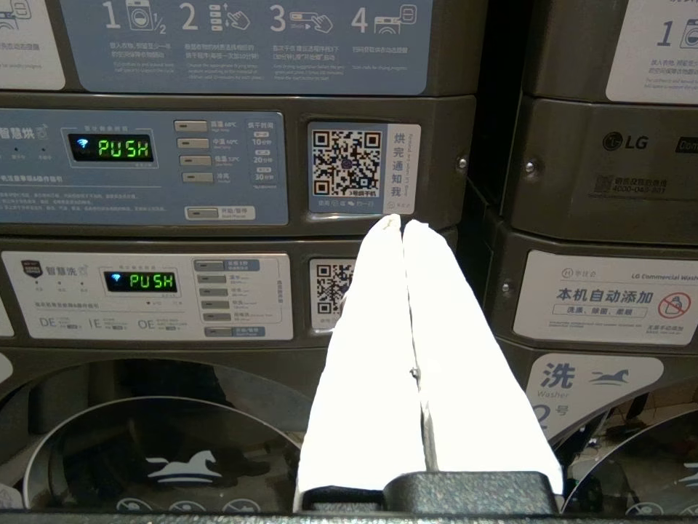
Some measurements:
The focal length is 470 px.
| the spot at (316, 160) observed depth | 43.3 cm |
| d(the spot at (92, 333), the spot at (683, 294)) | 62.6 cm |
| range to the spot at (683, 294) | 49.1 cm |
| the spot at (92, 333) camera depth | 51.6 cm |
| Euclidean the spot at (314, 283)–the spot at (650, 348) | 38.1 cm |
